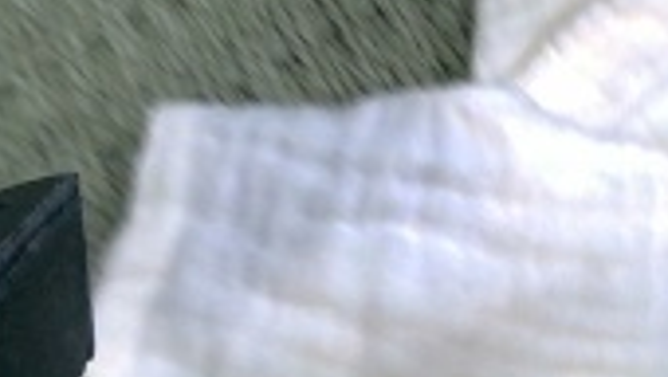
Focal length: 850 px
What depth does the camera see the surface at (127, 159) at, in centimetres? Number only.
17.5
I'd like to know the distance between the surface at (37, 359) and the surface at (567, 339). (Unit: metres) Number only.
0.111
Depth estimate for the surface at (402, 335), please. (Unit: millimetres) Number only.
164
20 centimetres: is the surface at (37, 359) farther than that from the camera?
no
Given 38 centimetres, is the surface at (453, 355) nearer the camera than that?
yes
